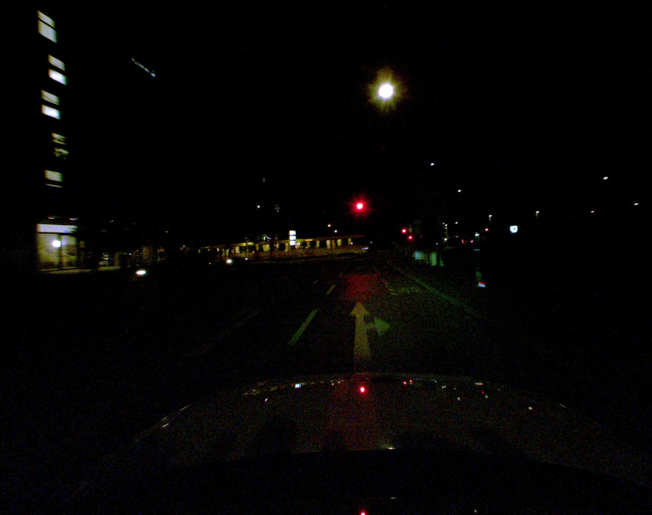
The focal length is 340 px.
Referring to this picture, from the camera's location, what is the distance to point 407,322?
6724 millimetres

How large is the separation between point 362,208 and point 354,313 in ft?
97.6

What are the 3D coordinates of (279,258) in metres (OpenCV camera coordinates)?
(-7.23, 0.07, 57.66)

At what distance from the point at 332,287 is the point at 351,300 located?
11.7 ft

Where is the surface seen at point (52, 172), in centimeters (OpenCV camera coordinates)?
(-1961, -616, 2706)

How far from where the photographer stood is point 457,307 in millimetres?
7875

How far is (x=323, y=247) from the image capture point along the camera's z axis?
56092mm

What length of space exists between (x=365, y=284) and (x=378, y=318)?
658cm

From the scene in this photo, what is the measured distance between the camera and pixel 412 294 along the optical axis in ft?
34.1

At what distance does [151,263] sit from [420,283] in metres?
25.5

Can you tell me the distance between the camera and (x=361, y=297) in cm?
1002

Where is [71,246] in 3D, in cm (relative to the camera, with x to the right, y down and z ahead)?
(-1919, -88, 2857)

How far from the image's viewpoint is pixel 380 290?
1141 cm

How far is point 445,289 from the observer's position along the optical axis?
10.2 metres

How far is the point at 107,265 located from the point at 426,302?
103 ft

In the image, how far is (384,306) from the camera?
845 cm

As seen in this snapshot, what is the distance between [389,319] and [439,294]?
142 inches

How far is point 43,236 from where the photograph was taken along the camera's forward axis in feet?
87.4
